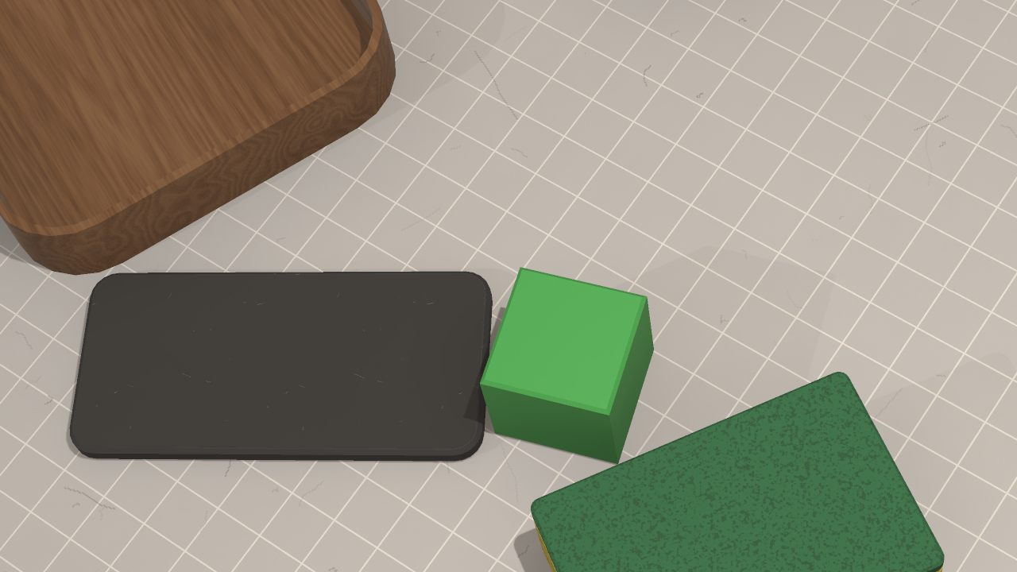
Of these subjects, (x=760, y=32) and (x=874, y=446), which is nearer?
(x=874, y=446)

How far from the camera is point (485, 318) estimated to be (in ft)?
2.472

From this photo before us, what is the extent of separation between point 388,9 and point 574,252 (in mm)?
130

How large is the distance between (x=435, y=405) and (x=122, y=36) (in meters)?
0.207

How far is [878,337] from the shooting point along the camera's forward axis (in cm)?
74.2

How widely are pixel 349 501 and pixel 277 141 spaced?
138mm

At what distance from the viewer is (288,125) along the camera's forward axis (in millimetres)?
779

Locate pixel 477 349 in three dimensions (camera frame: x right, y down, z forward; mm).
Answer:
(-11, 22, 748)

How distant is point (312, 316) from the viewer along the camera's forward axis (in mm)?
761

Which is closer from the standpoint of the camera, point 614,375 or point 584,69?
point 614,375

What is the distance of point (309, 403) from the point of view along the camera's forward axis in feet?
2.448

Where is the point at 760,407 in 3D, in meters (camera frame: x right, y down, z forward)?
(0.082, 0.039, 0.695)

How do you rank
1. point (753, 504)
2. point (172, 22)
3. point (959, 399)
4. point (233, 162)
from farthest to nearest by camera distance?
point (172, 22), point (233, 162), point (959, 399), point (753, 504)

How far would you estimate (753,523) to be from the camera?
2.224ft

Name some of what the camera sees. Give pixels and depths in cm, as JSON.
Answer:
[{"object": "phone", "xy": [284, 366], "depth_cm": 75.4}]

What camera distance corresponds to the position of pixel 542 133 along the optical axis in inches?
31.26

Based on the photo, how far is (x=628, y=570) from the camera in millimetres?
675

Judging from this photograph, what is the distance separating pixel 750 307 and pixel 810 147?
6.8 centimetres
